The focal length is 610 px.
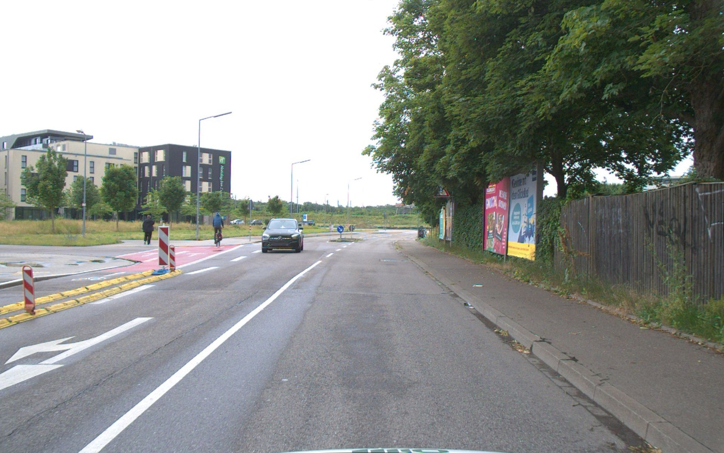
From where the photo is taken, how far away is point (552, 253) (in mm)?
15726

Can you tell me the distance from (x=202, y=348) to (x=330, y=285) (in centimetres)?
691

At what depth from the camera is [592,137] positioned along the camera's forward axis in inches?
676

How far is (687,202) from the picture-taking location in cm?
930

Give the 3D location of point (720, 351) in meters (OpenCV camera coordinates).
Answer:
(3.94, 1.36, 6.80)

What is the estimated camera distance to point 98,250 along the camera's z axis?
29.9 metres

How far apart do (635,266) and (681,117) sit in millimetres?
2821

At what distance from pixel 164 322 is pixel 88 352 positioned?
6.63 ft

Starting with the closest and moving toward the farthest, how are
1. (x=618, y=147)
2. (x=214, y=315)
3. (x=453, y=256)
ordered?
(x=214, y=315) < (x=618, y=147) < (x=453, y=256)

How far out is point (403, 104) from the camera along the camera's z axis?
90.5ft

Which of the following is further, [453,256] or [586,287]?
[453,256]

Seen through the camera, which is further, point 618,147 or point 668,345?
point 618,147

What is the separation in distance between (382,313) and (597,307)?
3620mm

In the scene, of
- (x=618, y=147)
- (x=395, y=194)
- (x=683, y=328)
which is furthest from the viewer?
(x=395, y=194)

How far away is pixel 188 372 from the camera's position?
6.03 metres

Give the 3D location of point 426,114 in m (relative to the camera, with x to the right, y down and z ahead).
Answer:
(1.96, -3.43, 20.31)

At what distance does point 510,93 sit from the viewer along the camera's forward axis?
41.3 ft

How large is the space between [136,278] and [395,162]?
17.2 metres

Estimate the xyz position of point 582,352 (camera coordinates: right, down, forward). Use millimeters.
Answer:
(2403, 1380, 6807)

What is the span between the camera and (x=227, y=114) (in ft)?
144

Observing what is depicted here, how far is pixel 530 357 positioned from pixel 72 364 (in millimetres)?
5062

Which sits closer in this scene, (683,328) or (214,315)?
(683,328)

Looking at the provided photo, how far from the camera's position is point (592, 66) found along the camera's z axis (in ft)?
29.7
